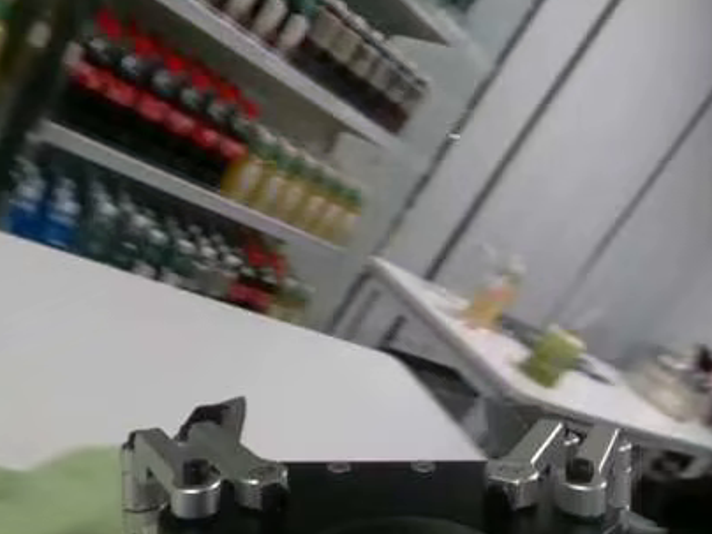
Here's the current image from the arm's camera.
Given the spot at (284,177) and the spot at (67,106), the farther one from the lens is the spot at (284,177).
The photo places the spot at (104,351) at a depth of 46.6 cm.
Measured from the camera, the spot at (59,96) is 104.2 cm away.
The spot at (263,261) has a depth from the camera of 161.6 cm.
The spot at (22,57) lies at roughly 100.0 cm from the camera.
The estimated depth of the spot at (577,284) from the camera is 381.7 cm.
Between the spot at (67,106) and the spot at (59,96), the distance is 11.9 cm.
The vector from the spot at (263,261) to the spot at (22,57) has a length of 78.5 cm.
